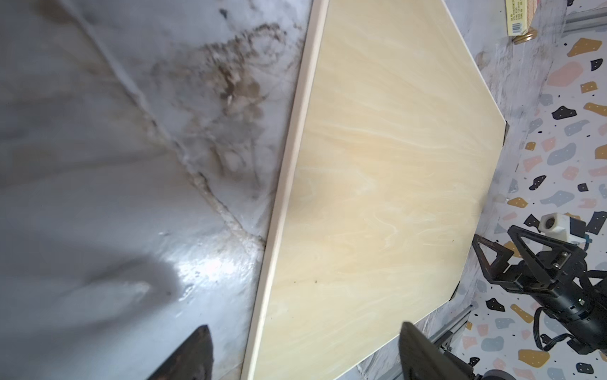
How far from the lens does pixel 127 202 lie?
0.09m

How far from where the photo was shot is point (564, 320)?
347 millimetres

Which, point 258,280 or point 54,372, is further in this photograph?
point 258,280

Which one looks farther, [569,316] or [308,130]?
[569,316]

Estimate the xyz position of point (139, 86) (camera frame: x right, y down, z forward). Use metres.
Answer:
(-0.055, -0.033, 0.083)

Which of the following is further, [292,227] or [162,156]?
[292,227]

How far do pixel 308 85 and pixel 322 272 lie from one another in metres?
0.11

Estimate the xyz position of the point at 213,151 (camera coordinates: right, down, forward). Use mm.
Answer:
(-38, -15, 103)

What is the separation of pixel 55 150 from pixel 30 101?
0.01m

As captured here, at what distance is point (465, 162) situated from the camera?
1.062 ft

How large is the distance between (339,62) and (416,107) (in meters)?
0.10

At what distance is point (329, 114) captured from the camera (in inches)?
5.49

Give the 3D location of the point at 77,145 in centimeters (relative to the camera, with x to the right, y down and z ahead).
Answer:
(-7.0, -1.3, 7.6)

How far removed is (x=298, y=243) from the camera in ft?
0.48

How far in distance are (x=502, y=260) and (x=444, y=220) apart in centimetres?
22.0

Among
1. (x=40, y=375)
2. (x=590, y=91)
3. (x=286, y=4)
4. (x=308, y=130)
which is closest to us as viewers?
(x=40, y=375)

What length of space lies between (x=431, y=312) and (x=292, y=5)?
17.95 inches

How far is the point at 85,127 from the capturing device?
0.08 m

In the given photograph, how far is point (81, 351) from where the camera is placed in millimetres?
86

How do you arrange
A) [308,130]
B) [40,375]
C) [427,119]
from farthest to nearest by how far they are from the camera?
[427,119], [308,130], [40,375]

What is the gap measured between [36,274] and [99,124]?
4.8 centimetres

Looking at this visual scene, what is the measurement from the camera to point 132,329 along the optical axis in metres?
0.10

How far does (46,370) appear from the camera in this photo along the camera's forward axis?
3.19 inches
